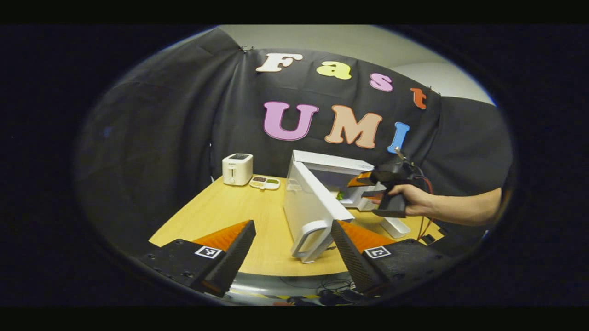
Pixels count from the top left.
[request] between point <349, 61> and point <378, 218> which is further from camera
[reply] point <349, 61>
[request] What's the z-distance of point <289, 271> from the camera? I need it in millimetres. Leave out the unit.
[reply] 259
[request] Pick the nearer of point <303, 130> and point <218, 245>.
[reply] point <218, 245>
